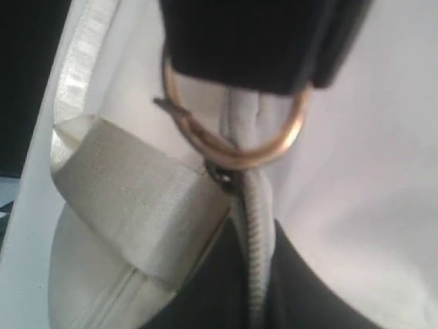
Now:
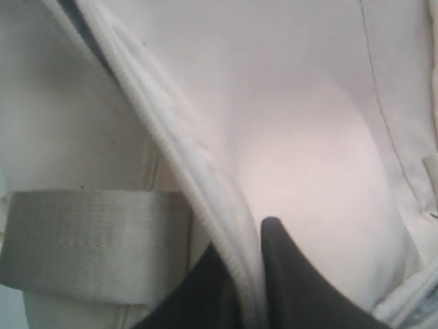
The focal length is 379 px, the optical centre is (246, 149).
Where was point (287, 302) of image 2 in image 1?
on the gripper
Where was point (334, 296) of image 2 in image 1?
on the gripper
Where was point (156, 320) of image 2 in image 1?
on the gripper
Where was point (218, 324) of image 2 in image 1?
on the gripper
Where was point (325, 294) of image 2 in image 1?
on the gripper
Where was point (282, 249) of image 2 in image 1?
on the gripper
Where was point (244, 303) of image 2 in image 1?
on the gripper
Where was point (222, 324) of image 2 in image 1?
on the gripper
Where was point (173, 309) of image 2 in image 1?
on the gripper
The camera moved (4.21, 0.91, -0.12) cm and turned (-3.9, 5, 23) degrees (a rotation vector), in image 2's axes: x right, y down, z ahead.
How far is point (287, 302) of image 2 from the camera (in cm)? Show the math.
Same point in image 1: it moves with the camera, so can't triangulate
Estimated depth ≈ 7.3 cm
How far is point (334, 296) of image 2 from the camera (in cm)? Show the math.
Same point in image 1: it moves with the camera, so can't triangulate
Estimated depth ≈ 7.5 cm
